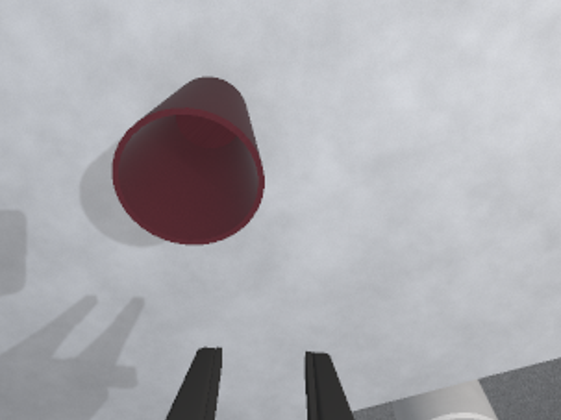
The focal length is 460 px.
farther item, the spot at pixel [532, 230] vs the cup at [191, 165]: spot at pixel [532, 230]
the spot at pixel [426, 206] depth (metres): 0.331
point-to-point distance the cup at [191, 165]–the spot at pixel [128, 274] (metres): 0.126
